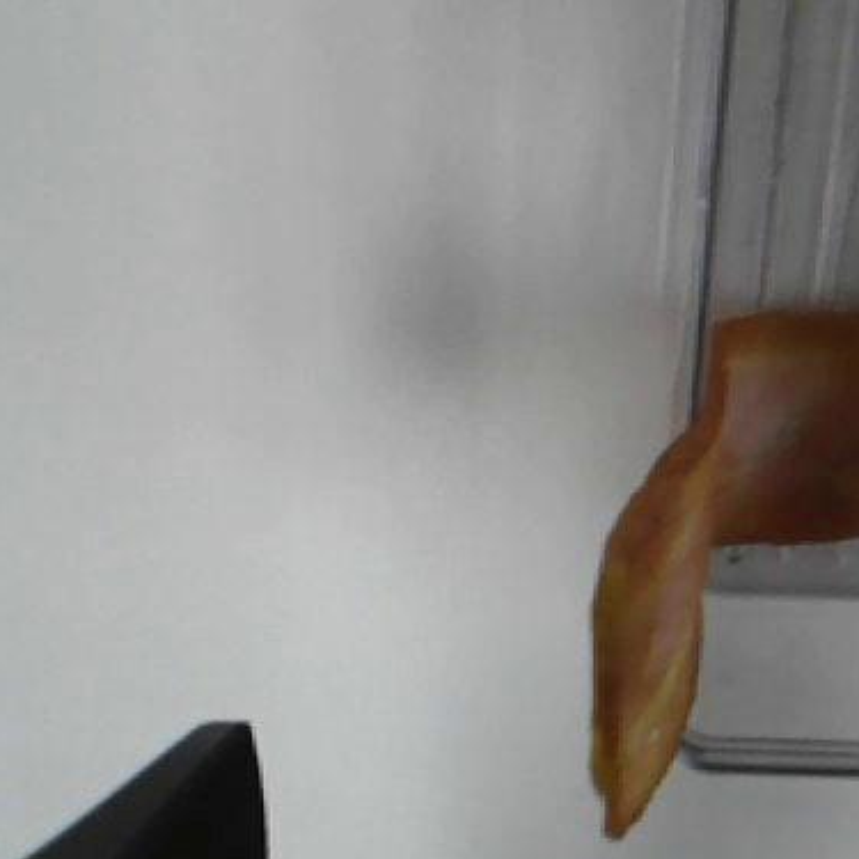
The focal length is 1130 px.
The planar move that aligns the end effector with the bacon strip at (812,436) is 1.8 inches right and 0.4 inches up.
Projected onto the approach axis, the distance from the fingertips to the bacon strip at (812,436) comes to 3.7 inches.
